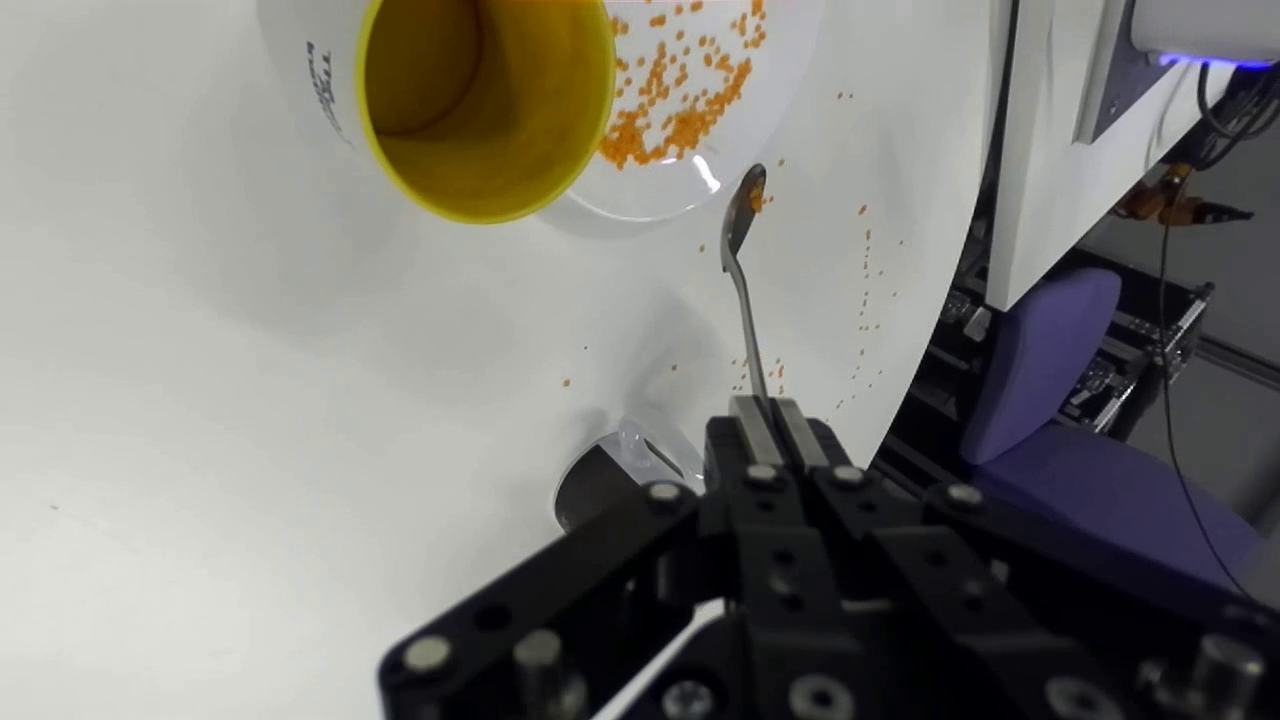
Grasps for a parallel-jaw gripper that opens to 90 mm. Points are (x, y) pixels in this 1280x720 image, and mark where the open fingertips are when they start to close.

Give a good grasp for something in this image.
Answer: [[697, 210], [750, 239]]

